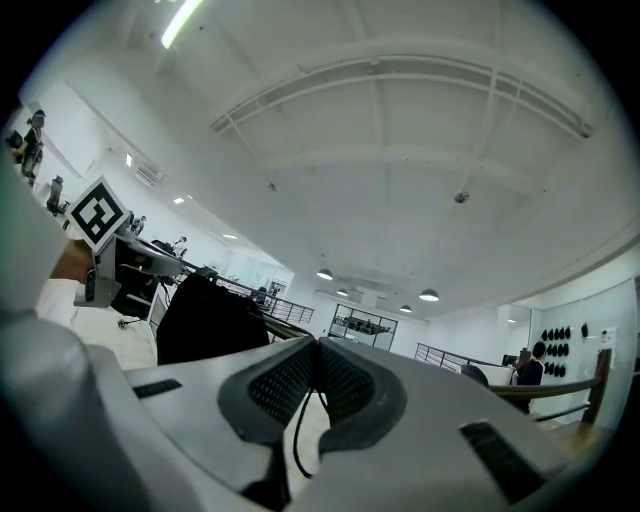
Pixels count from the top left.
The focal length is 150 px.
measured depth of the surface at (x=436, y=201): 217.3 cm
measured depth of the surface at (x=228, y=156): 229.8 cm
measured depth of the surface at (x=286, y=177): 293.7 cm
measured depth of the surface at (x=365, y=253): 438.2 cm
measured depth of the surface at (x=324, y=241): 458.3 cm
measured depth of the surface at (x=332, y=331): 671.4 cm
